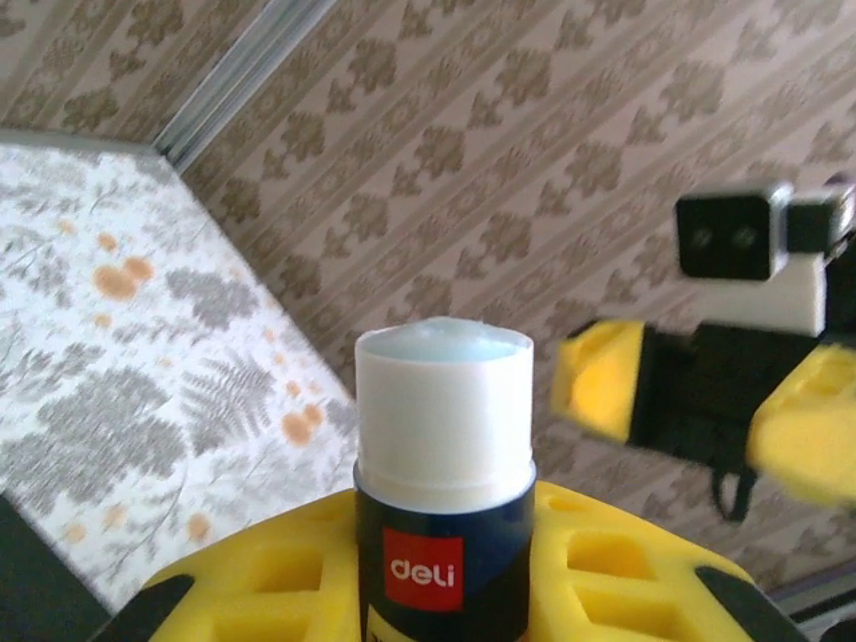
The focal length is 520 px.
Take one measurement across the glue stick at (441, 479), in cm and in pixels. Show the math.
True size: about 2.4 cm
Edge pixels: (355, 479), (534, 479)
Size in pixels = 534 - 355 = 179 px
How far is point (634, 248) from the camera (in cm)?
65.0
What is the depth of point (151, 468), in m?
0.423
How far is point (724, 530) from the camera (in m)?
0.691
